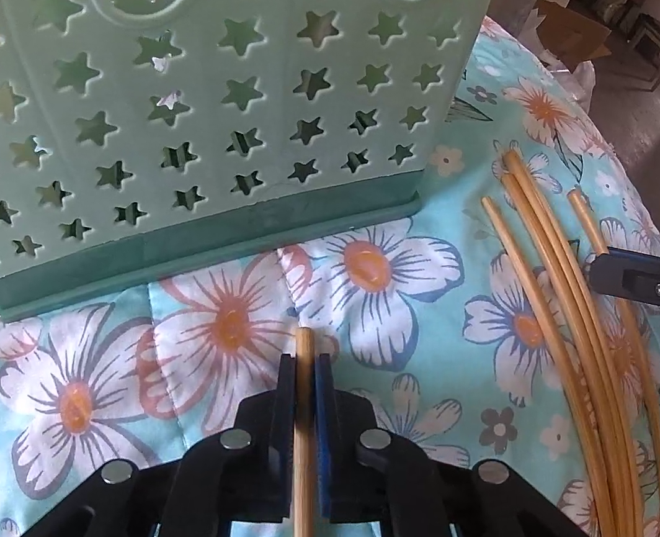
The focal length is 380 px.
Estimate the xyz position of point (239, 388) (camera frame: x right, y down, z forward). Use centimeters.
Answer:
(-2.8, 3.7, 11.2)

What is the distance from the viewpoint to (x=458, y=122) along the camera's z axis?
7.04 inches

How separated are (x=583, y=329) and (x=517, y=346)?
0.040m

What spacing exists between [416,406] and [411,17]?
0.379ft

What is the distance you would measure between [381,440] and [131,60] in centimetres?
9.7

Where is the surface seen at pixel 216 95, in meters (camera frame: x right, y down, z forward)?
(-0.026, -0.041, 0.081)

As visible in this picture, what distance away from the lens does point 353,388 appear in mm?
118

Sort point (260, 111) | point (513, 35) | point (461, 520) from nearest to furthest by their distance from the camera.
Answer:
point (461, 520) → point (260, 111) → point (513, 35)

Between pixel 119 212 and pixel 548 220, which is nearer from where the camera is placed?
pixel 119 212

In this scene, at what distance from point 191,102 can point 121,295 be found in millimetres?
72

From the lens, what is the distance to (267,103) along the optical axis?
0.089 meters

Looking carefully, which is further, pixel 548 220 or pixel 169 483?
pixel 548 220

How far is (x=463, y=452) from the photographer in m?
0.115

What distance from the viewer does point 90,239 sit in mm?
100

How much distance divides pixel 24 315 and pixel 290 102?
0.383 feet

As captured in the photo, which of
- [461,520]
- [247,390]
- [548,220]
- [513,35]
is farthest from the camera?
[513,35]

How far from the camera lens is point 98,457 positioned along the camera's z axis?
94 mm

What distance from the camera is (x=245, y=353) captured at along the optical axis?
116mm

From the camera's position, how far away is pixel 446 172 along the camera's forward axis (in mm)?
162

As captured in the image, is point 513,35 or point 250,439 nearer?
point 250,439

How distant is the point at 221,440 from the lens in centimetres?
7.4

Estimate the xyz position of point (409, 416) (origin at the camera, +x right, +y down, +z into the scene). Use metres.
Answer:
(0.027, 0.048, 0.117)

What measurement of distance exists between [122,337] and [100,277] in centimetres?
2.3
